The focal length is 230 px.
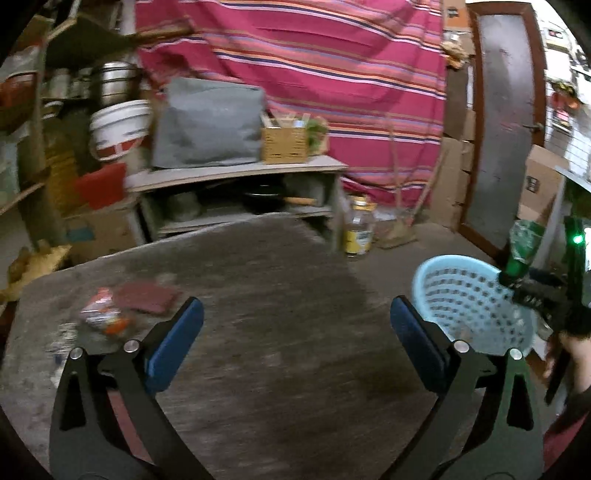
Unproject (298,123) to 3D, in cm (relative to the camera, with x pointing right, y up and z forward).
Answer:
(0.9, 41.0, 76.0)

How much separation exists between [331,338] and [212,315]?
0.499 ft

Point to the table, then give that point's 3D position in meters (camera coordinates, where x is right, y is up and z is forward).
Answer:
(266, 295), at (-0.040, -0.082, 0.302)

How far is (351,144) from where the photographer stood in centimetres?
117.1

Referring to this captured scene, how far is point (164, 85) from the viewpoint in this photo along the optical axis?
794mm

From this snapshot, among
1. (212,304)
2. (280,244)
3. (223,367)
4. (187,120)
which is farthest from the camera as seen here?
(187,120)

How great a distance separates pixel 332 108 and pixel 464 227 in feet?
4.166

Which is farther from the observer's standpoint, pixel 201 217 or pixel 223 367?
pixel 201 217

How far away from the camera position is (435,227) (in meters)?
1.513

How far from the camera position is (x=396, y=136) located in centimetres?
120.7

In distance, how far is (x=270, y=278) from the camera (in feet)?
1.091

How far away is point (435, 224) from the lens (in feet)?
5.111

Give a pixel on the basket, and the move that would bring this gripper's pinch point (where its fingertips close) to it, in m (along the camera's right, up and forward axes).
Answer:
[469,295], offset (0.357, -0.088, 0.227)

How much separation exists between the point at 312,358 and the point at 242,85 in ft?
2.720

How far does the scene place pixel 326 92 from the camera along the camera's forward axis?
3.229 feet

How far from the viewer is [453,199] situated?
55.83 inches

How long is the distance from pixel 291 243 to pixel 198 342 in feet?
0.769

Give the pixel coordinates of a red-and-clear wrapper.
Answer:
[102, 319]

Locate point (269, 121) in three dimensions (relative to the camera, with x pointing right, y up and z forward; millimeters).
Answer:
(-94, 415, 754)

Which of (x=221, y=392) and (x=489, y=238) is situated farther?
(x=489, y=238)
